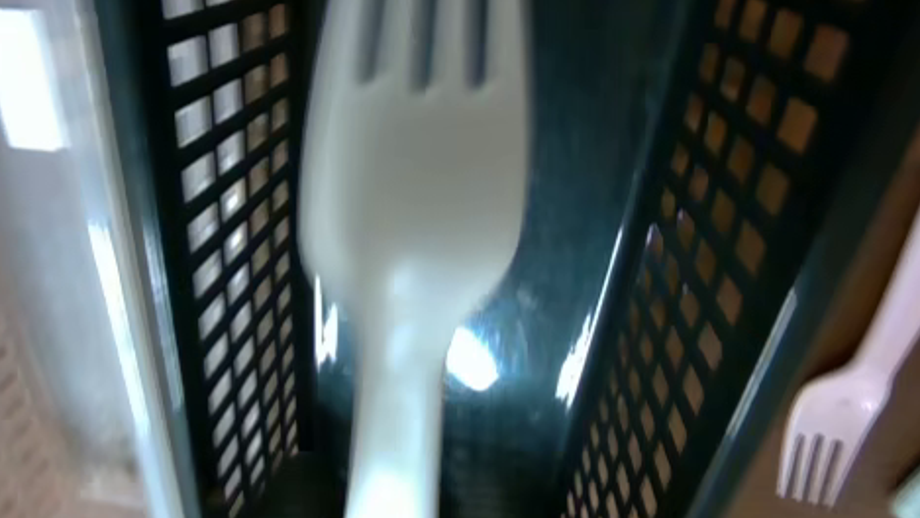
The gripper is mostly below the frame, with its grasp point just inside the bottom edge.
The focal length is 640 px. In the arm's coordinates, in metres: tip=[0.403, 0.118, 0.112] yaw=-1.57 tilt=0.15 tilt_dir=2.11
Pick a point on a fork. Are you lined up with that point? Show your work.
Fork: at (840, 401)
Spot straight below the gripper: (442, 191)
Error right in the picture ≈ 0.135 m
Error up in the picture ≈ -0.062 m
Picture right, in the arm's axes = (cos(yaw), sin(yaw)) = (cos(-1.57), sin(-1.57)) = (0.001, -1.000)
Picture up, in the arm's axes = (-sin(yaw), cos(yaw)) = (1.000, 0.001)
Move = error right · picture right + error up · picture up = 0.135 · (0.001, -1.000) + (-0.062) · (1.000, 0.001) = (-0.062, -0.135) m
New position = tip + move = (0.403, 0.118) + (-0.062, -0.135) = (0.341, -0.017) m
Distance to move = √((-0.062)² + (-0.135)²) = 0.149 m
Lined up (within 0.02 m)? 0.149 ≥ 0.02, so no
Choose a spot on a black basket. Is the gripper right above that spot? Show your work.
Black basket: at (744, 38)
Spot straight below the gripper: (442, 191)
Error right in the picture ≈ 0.065 m
Error up in the picture ≈ 0.055 m
Picture right, in the arm's axes = (cos(yaw), sin(yaw)) = (cos(-1.57), sin(-1.57)) = (0.001, -1.000)
Picture up, in the arm's axes = (-sin(yaw), cos(yaw)) = (1.000, 0.001)
Move = error right · picture right + error up · picture up = 0.065 · (0.001, -1.000) + 0.055 · (1.000, 0.001) = (0.055, -0.065) m
New position = tip + move = (0.403, 0.118) + (0.055, -0.065) = (0.458, 0.053) m
Distance to move = √(0.055² + (-0.065)²) = 0.085 m
Lined up (within 0.02 m)? 0.085 ≥ 0.02, so no
